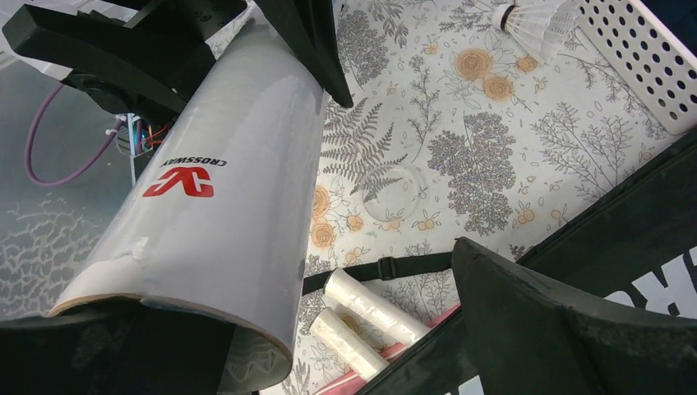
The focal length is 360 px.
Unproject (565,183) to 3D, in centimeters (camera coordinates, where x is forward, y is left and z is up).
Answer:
(34.3, -20.8, 1.7)

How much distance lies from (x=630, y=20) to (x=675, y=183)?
148mm

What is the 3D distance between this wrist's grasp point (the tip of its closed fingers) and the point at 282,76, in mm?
78

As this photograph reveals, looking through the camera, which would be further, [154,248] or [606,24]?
[606,24]

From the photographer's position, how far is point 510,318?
9.6 centimetres

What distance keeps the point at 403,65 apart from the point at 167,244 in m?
0.391

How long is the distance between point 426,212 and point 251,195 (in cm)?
29.1

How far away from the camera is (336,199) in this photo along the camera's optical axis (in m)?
0.407

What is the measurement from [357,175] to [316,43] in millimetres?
239

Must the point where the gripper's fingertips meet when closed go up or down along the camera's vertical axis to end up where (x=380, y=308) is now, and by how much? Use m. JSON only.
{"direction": "down", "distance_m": 0.081}

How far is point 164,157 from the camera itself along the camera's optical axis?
0.112 m

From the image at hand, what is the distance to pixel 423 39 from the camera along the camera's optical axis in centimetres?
42.1

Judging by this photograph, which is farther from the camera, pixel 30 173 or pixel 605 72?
pixel 30 173

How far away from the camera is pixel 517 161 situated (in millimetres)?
360

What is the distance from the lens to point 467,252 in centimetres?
13.4

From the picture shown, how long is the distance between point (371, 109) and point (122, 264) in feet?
1.209

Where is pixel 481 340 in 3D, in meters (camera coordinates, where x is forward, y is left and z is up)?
(0.118, -0.043, -0.046)

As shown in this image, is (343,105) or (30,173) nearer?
(343,105)

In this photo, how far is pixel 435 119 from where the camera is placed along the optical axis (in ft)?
1.296

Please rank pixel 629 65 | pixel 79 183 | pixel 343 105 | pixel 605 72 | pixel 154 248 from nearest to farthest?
pixel 154 248
pixel 343 105
pixel 629 65
pixel 605 72
pixel 79 183

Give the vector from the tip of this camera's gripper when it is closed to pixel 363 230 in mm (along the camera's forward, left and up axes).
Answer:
(241, -14, -13)

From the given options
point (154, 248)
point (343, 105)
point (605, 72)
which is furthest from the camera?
point (605, 72)

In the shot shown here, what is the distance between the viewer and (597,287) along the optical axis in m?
0.285

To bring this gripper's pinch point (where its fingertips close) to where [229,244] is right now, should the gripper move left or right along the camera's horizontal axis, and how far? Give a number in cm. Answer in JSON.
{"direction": "left", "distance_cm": 3.1}

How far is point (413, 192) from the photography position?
0.384m

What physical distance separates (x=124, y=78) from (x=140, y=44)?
20 millimetres

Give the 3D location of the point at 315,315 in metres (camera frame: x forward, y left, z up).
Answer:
(0.385, 0.040, -0.123)
